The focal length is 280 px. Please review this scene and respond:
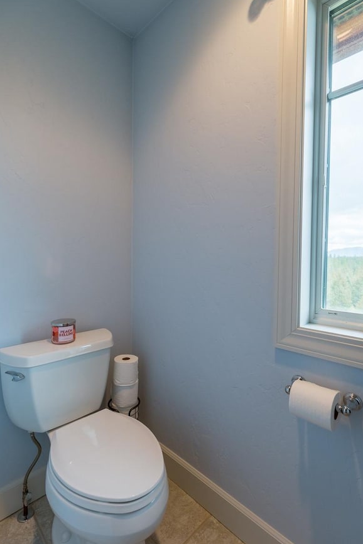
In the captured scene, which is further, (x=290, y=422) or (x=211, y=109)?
(x=211, y=109)

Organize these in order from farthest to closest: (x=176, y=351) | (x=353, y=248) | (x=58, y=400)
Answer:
(x=176, y=351)
(x=58, y=400)
(x=353, y=248)

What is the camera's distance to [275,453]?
1.02m

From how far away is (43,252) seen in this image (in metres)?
1.29

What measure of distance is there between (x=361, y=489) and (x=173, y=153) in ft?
4.71

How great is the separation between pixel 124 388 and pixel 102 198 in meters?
0.98

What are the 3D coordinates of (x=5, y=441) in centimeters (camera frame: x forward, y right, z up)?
(122, -77, -74)

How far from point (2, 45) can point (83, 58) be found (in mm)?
367

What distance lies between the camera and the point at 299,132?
0.91 metres

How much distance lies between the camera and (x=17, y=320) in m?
1.23

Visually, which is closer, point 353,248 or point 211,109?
point 353,248

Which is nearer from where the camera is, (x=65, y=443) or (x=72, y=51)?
(x=65, y=443)

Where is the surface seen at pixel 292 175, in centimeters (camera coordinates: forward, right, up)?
(92, 37, 32)

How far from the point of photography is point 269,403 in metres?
1.03

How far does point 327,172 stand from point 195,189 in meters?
0.53

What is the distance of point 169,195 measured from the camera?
4.51ft

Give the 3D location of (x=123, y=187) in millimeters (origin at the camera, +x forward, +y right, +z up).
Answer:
(1574, -330, 479)

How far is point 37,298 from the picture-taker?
1.29 metres

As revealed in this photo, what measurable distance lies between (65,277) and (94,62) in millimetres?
1110

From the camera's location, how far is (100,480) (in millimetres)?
837

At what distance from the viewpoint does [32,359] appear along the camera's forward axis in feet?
3.48

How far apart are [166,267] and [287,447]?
2.93ft

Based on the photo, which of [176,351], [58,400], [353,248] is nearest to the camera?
[353,248]
